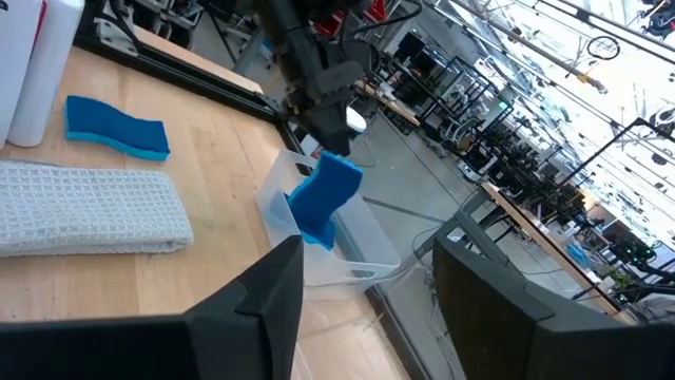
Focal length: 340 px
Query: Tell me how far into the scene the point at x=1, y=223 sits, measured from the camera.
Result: 237 millimetres
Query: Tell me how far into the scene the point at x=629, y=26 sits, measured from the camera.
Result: 3907 millimetres
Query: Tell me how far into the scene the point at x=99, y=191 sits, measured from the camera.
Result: 304 millimetres
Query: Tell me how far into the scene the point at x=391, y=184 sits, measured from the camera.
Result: 3824 millimetres
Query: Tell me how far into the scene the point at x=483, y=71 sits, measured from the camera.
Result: 5250 millimetres
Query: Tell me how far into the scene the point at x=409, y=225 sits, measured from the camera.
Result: 3225 millimetres
